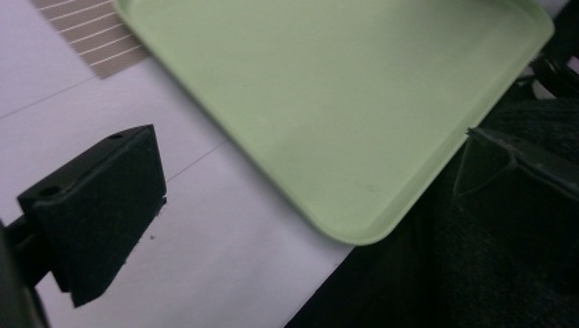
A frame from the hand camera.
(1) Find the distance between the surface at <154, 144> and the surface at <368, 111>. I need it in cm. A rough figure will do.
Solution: Around 18 cm.
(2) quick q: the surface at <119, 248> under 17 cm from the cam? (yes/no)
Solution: Yes.
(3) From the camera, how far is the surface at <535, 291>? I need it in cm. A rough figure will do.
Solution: Around 20 cm.
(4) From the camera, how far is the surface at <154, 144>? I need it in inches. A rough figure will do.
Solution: Around 3 in.
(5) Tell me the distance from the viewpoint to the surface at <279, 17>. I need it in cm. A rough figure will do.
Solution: Around 25 cm.
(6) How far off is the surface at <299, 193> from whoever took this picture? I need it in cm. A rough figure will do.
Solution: Around 19 cm.
